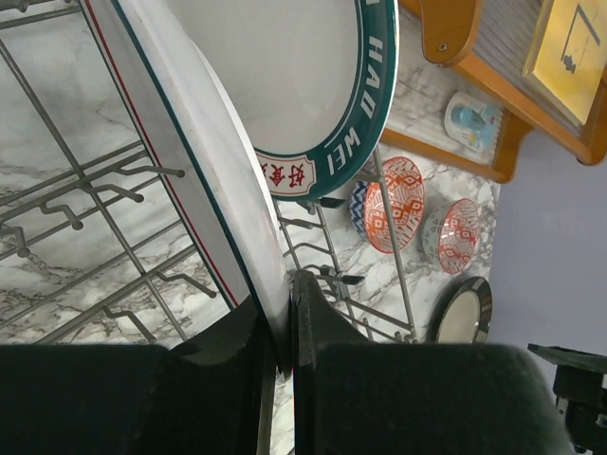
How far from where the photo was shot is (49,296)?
0.870 feet

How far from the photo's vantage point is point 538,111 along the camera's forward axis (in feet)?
1.40

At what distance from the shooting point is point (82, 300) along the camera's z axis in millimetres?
296

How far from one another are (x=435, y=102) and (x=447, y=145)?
0.248ft

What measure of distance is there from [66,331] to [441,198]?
551 mm

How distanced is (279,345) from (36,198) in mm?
263

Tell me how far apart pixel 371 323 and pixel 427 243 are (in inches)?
5.81

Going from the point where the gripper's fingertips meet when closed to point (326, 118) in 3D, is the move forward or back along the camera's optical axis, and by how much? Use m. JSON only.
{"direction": "forward", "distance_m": 0.057}

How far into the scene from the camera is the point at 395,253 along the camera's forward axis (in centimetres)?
29.0

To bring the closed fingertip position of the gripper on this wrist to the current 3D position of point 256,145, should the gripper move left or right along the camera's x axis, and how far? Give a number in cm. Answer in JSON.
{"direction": "left", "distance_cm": 2.7}

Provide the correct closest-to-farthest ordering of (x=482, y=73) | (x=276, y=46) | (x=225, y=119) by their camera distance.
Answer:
(x=225, y=119) < (x=276, y=46) < (x=482, y=73)

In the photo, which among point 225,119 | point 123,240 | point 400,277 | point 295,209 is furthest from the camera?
point 295,209

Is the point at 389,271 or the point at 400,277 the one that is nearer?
the point at 400,277

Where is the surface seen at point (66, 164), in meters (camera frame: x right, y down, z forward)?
(-0.177, -0.050, 0.272)

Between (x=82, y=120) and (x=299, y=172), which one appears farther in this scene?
(x=82, y=120)

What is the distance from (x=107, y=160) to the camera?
0.29m

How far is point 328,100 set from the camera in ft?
0.65

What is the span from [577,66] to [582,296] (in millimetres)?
476

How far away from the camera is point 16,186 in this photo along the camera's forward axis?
25.5 centimetres

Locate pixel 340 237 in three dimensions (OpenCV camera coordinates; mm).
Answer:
(42, 6, 479)

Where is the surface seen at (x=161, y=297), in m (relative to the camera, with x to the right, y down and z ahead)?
(-0.133, 0.059, 0.338)

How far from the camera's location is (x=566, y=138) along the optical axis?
0.51 m

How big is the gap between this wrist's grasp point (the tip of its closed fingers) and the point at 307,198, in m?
0.09

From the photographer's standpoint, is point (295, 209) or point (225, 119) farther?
point (295, 209)

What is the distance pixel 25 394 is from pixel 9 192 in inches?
11.43

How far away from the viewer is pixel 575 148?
53.9 centimetres

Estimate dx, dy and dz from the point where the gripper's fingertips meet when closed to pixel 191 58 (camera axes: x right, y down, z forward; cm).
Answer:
(-2.0, -5.9, -6.4)
